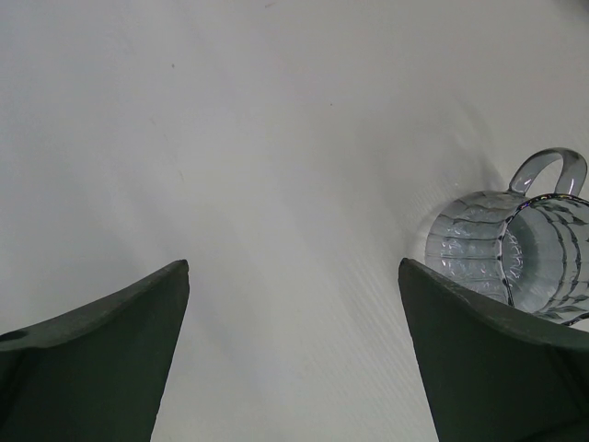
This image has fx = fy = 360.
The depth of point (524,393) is 6.8 cm.
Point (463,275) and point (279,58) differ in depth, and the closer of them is point (463,275).
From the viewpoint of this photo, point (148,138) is 32.2 cm away.
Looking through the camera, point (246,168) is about 31.8 cm away.
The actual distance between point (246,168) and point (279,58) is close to 10.7 cm.
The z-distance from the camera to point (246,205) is 31.5 cm.
